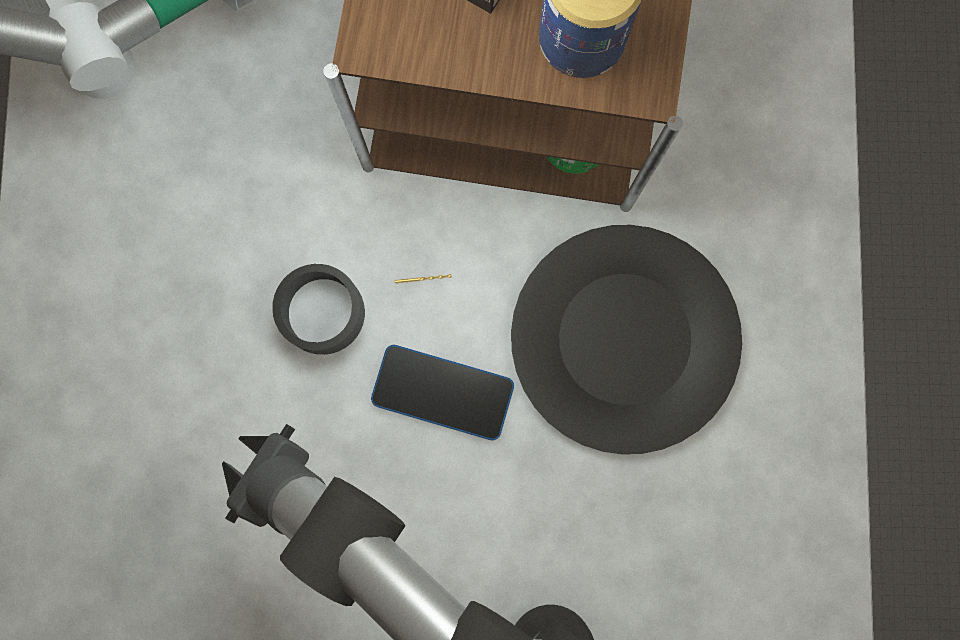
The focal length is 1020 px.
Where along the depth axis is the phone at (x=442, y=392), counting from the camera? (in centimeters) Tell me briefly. Depth: 111.1 cm.
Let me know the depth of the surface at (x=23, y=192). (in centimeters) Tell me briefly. Roughly 114.8 cm from the viewpoint.
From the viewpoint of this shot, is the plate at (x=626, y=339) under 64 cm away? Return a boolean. false
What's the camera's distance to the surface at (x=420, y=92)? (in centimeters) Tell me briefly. Roughly 101.0 cm.
